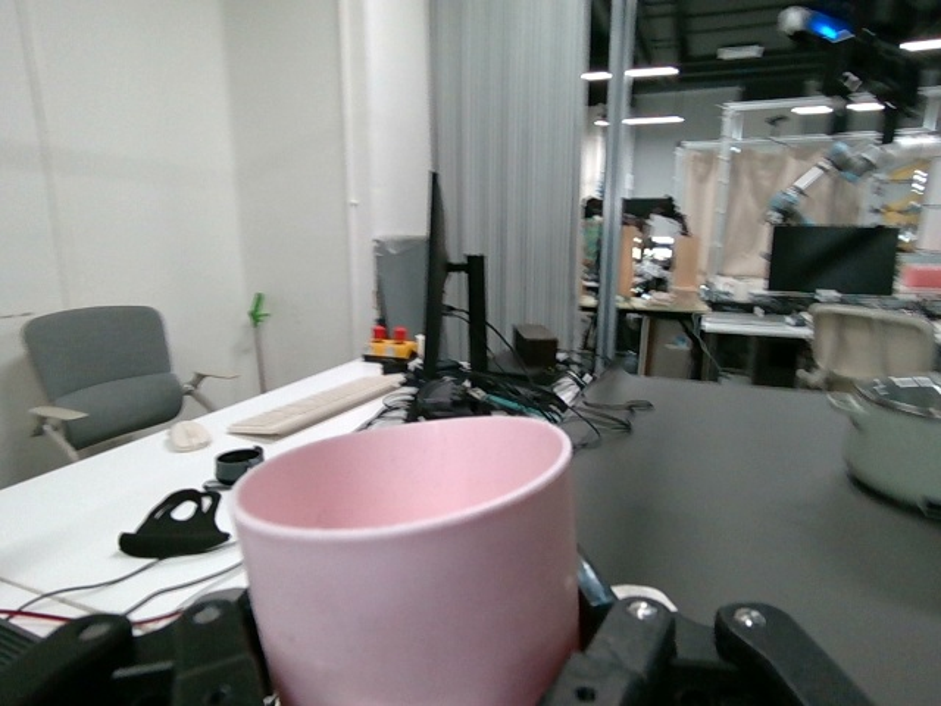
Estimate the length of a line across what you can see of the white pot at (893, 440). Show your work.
True span ≈ 17.0 cm
Edge pixels: (884, 378), (884, 493)
Span in the image = 493 − 378 = 115 px
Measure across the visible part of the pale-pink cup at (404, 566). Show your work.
True span ≈ 6.0 cm
Edge pixels: (248, 576), (575, 556)
Span in the image = √((575 − 248)² + (576 − 556)²) = 328 px
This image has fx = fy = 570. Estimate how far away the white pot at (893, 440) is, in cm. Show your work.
Distance = focal length × true span / span in the image = 570 × 17.0 / 115 = 84.3 cm
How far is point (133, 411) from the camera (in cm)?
191.1
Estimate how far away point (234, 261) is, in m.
2.620
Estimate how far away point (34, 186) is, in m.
1.828
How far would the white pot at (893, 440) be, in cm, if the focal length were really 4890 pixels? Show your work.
Distance = focal length × true span / span in the image = 4890 × 17.0 / 115 = 722.9 cm
